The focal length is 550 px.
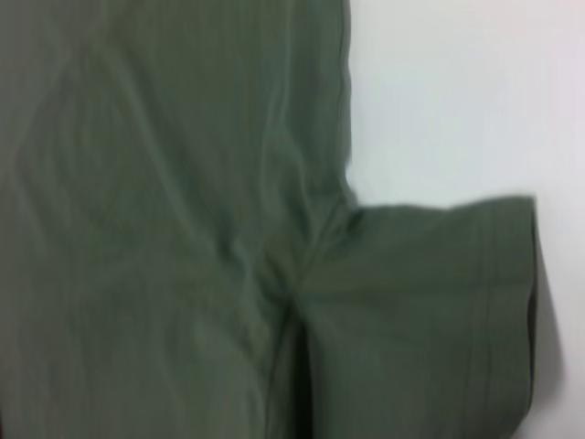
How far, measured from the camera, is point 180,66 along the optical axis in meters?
0.390

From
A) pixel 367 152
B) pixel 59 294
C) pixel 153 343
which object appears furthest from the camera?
pixel 59 294

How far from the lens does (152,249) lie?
1.196 ft

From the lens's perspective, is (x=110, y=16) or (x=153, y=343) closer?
(x=153, y=343)

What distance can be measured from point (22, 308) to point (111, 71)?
203mm

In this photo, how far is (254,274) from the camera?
301 mm

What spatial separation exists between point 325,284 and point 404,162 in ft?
0.232

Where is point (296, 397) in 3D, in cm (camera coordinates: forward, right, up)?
(27.5, -0.1, -8.7)

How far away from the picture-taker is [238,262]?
0.312m

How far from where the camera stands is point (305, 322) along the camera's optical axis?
0.277 meters

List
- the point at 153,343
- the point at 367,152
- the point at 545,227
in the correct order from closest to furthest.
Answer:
the point at 545,227, the point at 367,152, the point at 153,343

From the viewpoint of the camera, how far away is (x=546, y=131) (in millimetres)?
229

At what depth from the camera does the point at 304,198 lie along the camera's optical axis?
0.962 feet

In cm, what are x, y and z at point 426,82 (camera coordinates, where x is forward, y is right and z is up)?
(26.7, 6.1, 6.6)

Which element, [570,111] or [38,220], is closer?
[570,111]

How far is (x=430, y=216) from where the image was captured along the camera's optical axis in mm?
251

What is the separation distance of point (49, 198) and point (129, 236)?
12.4cm

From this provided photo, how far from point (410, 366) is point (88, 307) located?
25.3 centimetres

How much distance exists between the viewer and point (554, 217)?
22.1 cm

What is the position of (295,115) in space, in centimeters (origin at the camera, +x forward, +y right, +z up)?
(30.8, -0.1, 5.8)

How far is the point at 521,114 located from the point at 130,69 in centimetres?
30.3

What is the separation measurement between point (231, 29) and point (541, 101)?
0.209 meters

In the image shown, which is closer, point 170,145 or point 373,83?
point 373,83
